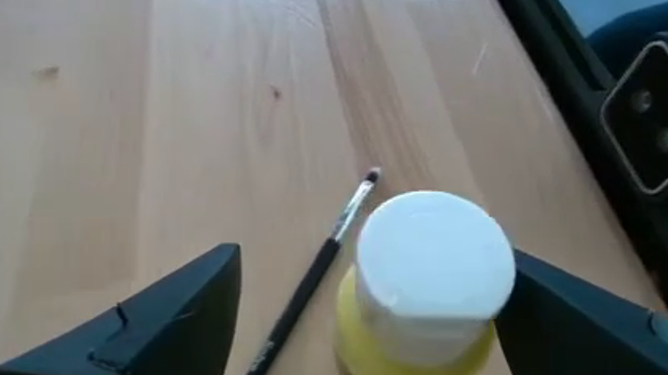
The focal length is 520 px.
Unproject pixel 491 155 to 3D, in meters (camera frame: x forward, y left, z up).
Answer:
(0.223, -0.067, 0.014)

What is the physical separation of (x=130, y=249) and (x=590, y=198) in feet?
0.608

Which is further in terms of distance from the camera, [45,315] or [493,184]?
[493,184]

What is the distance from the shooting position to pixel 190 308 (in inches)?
3.00

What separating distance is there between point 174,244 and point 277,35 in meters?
0.126

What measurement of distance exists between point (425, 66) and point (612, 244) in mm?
115

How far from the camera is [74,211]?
215 millimetres

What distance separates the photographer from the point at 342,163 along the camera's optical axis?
0.732 feet

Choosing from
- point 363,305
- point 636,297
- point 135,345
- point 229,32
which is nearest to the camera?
point 135,345

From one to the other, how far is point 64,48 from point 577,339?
0.284 meters

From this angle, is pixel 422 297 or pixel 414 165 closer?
pixel 422 297

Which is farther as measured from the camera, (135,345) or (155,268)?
(155,268)

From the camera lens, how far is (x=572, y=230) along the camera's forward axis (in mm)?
203

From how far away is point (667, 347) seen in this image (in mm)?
66

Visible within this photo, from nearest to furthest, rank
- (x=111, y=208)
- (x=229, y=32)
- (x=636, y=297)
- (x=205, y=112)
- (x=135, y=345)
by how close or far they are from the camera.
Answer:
(x=135, y=345) < (x=636, y=297) < (x=111, y=208) < (x=205, y=112) < (x=229, y=32)

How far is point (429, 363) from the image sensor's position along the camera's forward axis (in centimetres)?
9.3

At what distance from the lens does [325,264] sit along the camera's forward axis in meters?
0.194

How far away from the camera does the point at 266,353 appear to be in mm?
177

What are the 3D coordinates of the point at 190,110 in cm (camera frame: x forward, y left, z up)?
(24.3, 6.8, 3.7)

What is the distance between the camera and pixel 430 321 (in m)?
0.082

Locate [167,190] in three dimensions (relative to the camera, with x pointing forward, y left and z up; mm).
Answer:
(219, 72, -1)

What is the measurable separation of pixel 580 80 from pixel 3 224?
26.2cm

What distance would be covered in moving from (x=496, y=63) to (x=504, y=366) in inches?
5.73
